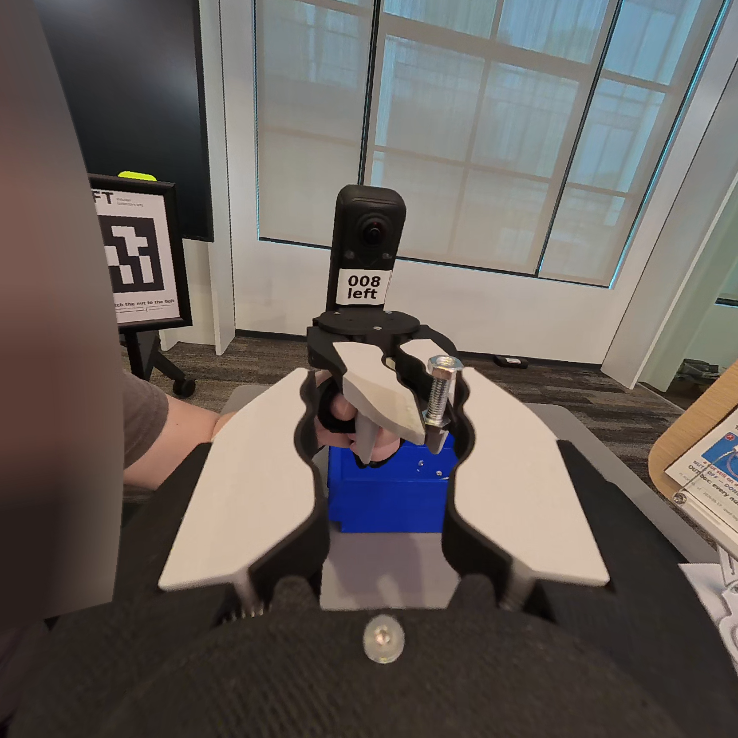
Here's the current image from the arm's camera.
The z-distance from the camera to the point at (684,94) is 2566 millimetres.
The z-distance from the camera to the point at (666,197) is 2763 millimetres.
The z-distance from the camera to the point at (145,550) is 66 millimetres.
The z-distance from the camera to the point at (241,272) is 2794 millimetres.
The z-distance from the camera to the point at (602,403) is 2670 millimetres.
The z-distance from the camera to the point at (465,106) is 2542 millimetres.
